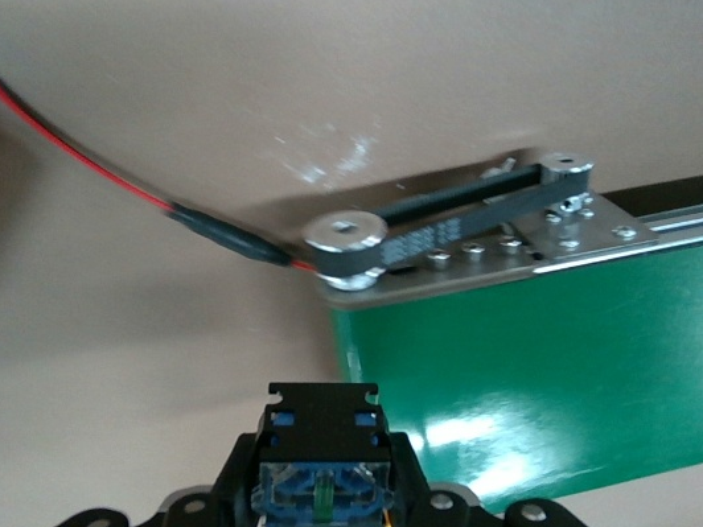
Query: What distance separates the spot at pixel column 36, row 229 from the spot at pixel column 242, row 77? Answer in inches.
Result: 4.4
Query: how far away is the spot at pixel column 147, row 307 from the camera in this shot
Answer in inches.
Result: 10.0
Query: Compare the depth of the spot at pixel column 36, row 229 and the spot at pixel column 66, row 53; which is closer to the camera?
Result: spot at pixel column 66, row 53
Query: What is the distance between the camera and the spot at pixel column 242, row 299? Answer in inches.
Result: 10.2
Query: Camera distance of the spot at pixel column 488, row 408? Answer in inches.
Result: 9.0
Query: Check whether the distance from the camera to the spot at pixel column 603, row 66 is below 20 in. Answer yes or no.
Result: Yes.
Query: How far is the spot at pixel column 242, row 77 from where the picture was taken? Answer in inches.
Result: 8.2
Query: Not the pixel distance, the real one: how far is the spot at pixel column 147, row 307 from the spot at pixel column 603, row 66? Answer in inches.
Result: 9.6
